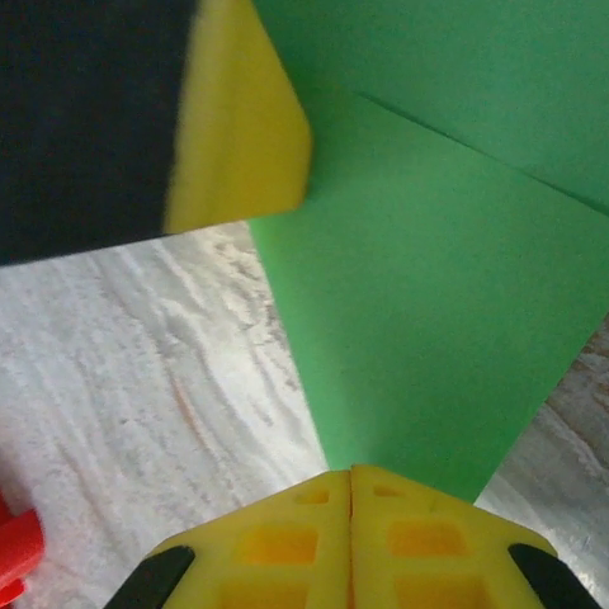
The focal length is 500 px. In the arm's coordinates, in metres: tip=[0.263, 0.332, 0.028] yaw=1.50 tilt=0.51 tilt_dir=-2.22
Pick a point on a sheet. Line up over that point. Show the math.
Sheet: pixel (445, 329)
Where the gripper would land: (374, 466)
Error right in the picture ≈ 0.015 m
Error up in the picture ≈ 0.031 m
Picture right, in the arm's axes = (cos(yaw), sin(yaw)) = (cos(1.50), sin(1.50)) = (0.071, 0.997)
Picture up, in the arm's axes = (-sin(yaw), cos(yaw)) = (-0.997, 0.071)
Move = error right * picture right + error up * picture up = 0.015 * (0.071, 0.997) + 0.031 * (-0.997, 0.071) = (-0.030, 0.017) m
Target = tip + move = (0.263, 0.332) + (-0.030, 0.017) = (0.233, 0.349) m
Distance to move = sqrt((-0.030)^2 + 0.017^2) = 0.034 m
Already lined up (within 0.02 m)? 0.034 >= 0.02, so no
